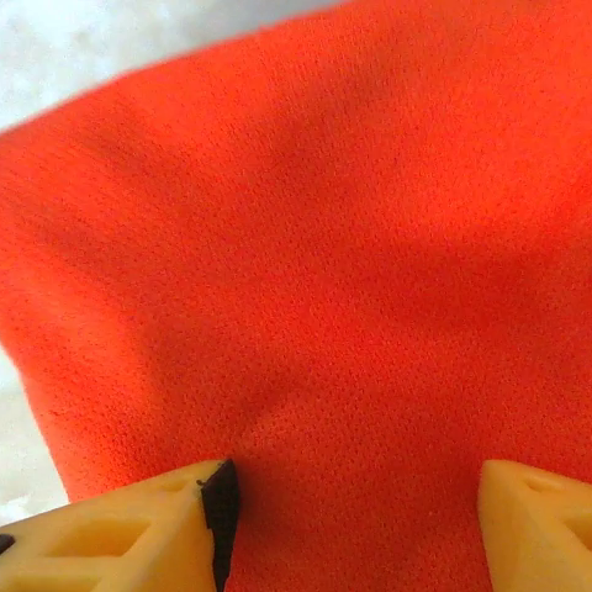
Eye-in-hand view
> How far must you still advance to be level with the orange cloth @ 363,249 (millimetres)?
36 millimetres.
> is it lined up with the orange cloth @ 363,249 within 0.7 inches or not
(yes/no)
No.
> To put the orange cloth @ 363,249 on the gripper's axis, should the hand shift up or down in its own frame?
Up.
